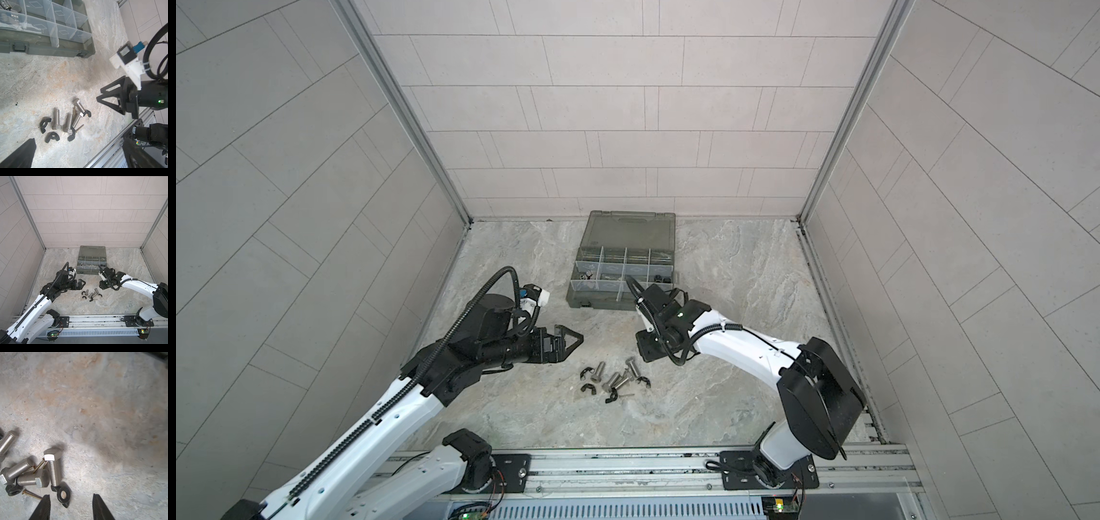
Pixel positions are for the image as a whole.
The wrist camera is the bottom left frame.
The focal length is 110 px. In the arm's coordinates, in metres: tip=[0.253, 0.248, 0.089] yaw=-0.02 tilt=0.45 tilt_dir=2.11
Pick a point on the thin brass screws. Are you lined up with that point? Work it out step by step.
Thin brass screws: pixel (31, 494)
Going straight down, the gripper lands at: (83, 467)
Error right in the image ≈ -0.087 m
Error up in the image ≈ -0.052 m
Image right, in the arm's axes = (cos(yaw), sin(yaw)) = (cos(-0.02), sin(-0.02)) = (1.000, -0.020)
Image up, in the arm's axes = (-sin(yaw), cos(yaw)) = (0.020, 1.000)
Move = error right * image right + error up * image up = -0.087 * (1.000, -0.020) + (-0.052) * (0.020, 1.000) = (-0.088, -0.050) m
Target = tip + move = (0.253, 0.248) + (-0.088, -0.050) = (0.165, 0.198) m
Distance to move = sqrt((-0.088)^2 + (-0.050)^2) = 0.101 m
Lined up (within 0.02 m)? 0.101 >= 0.02, so no
